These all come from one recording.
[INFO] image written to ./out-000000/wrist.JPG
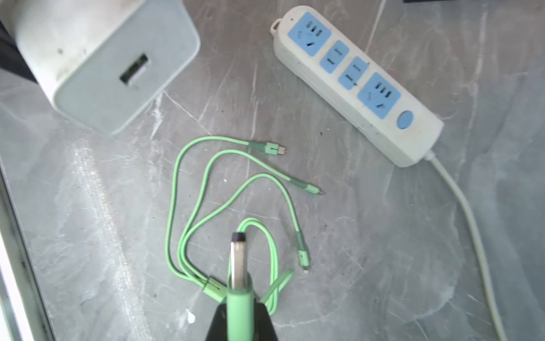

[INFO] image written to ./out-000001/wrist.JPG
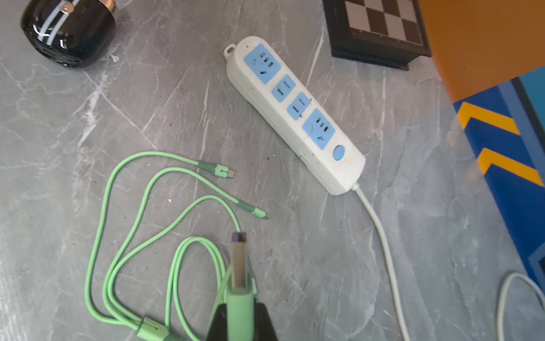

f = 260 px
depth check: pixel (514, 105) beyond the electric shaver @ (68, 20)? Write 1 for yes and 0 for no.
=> 1
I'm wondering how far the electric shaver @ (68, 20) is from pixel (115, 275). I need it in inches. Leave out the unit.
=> 7.6
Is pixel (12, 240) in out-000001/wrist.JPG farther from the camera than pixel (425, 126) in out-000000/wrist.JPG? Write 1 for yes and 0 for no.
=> 0
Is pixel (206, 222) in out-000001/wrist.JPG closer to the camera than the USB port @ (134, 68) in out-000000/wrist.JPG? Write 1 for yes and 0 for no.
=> 0
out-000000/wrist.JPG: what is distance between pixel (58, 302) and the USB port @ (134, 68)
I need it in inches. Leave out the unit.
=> 10.1
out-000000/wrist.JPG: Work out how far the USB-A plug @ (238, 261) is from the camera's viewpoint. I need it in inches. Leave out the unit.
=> 2.9
